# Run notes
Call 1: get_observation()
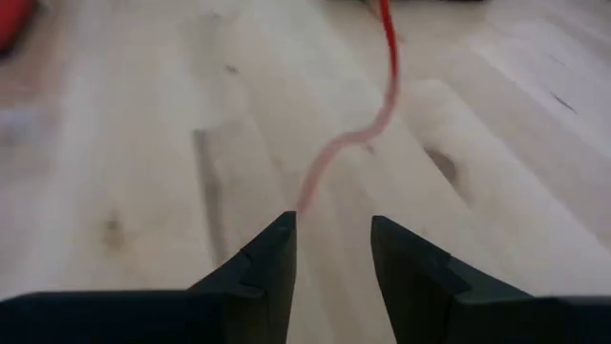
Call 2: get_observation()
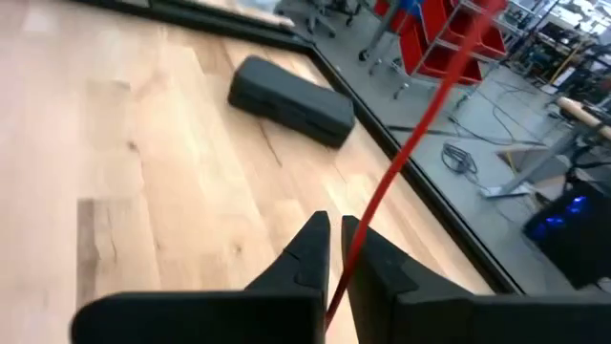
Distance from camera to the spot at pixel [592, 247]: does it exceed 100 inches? No.
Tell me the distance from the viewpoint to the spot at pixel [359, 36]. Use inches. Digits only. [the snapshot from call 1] 10.2
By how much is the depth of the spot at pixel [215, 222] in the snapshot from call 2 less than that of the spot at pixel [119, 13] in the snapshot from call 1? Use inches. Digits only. 2.8
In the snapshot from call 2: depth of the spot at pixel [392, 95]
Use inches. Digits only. 114.7
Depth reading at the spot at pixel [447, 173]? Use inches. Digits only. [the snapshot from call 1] 6.8
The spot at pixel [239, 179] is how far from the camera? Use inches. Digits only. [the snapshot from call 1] 7.2
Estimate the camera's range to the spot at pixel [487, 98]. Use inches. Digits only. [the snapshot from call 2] 158.4
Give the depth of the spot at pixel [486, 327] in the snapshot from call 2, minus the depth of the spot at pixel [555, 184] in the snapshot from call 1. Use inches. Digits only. -5.0
